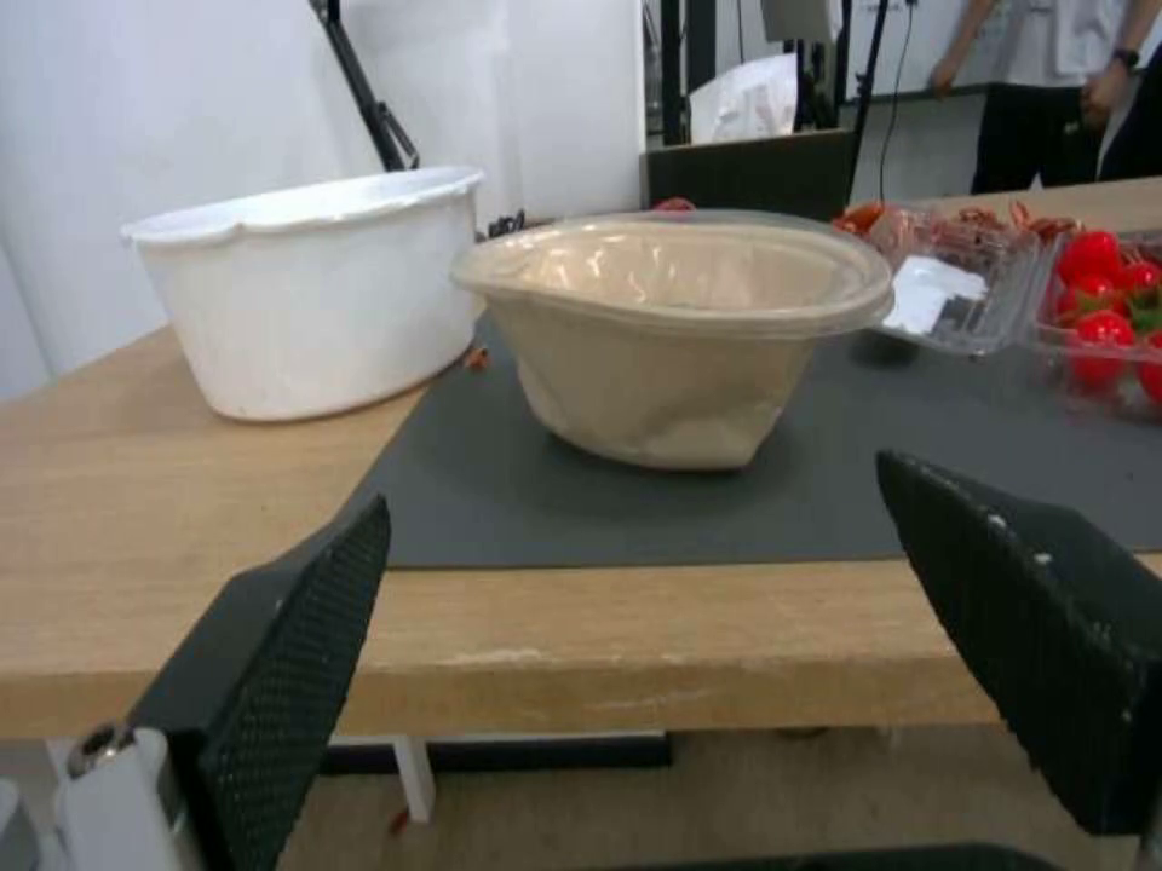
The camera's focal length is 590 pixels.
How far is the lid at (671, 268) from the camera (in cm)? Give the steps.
True span ≈ 20.4 cm
Opposite edges: (461, 256), (890, 282)
Span in the image = √((890 − 461)² + (282 − 256)²) = 430 px
Depth = focal length × true span ÷ span in the image = 590 × 20.4 ÷ 430 = 28.0 cm
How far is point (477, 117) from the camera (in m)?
0.746
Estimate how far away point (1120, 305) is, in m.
0.318
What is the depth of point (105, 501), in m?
0.305
